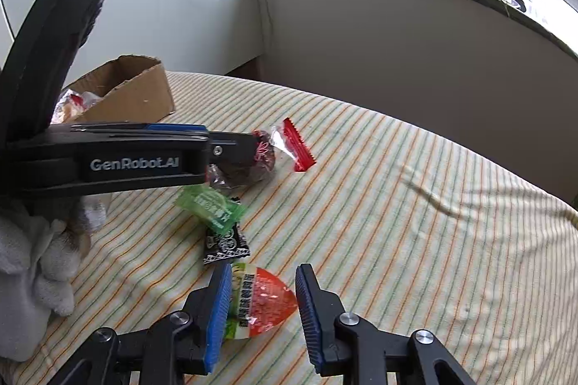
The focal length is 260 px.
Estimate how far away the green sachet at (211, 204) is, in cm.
16.1
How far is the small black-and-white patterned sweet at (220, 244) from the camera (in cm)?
16.3
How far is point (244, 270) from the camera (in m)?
0.13
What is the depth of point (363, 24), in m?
0.47
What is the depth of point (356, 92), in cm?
63.1
